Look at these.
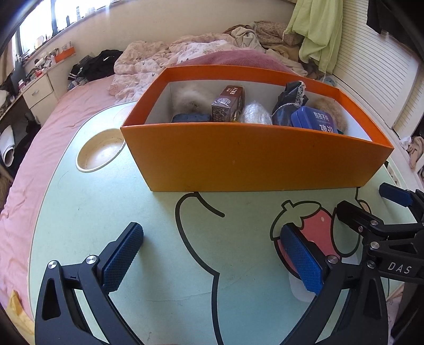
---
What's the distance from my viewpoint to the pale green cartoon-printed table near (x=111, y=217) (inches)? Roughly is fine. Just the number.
4
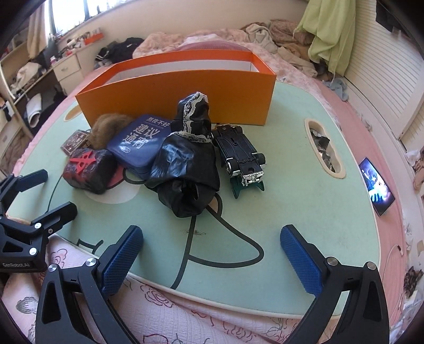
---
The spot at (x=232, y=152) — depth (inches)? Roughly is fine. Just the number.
4
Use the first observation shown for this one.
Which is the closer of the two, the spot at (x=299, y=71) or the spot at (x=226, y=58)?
spot at (x=226, y=58)
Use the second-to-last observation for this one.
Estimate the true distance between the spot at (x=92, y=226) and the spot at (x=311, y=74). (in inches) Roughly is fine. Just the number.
44
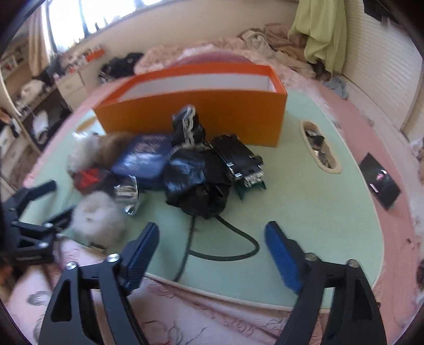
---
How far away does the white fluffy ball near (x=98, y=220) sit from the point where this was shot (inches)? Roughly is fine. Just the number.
4
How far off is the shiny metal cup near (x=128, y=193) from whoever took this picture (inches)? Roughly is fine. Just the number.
5
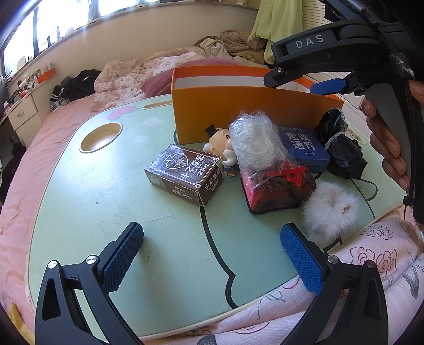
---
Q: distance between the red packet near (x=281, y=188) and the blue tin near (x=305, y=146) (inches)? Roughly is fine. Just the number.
3
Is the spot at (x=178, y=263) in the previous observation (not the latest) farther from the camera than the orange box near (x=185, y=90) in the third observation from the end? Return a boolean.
False
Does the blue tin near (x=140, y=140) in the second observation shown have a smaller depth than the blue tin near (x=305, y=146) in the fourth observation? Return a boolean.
True
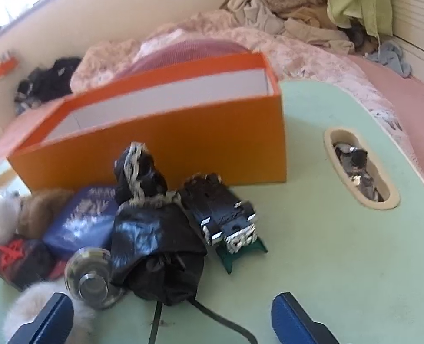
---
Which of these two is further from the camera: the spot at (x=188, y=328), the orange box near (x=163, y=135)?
orange box near (x=163, y=135)
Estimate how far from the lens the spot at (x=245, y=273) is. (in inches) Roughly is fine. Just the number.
5
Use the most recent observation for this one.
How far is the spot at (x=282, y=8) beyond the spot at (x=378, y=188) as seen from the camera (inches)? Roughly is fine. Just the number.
28
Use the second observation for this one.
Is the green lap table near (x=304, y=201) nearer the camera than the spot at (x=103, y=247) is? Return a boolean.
False
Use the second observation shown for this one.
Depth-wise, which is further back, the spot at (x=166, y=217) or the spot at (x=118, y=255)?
spot at (x=166, y=217)
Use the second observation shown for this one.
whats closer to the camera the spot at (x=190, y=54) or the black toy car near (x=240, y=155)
black toy car near (x=240, y=155)
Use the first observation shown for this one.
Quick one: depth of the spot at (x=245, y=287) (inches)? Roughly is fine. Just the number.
3
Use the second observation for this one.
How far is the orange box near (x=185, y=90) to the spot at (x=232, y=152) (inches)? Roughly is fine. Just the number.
3
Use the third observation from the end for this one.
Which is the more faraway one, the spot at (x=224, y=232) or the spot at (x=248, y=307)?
spot at (x=224, y=232)
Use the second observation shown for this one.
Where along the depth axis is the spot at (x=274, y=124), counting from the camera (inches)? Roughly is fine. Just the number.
7
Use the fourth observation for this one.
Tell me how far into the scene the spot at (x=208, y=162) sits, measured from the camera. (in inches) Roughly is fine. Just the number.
5
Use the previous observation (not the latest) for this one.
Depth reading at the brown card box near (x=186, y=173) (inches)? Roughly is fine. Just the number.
5
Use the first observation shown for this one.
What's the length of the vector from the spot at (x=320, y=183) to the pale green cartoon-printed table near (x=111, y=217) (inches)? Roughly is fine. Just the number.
7
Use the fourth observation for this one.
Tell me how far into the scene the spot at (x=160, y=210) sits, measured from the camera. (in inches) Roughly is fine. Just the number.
5
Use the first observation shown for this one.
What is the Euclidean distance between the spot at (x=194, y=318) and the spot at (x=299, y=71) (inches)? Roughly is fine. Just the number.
42
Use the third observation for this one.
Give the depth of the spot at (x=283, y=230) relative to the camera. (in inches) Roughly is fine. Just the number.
4
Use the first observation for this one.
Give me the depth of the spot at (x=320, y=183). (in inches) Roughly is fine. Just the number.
5
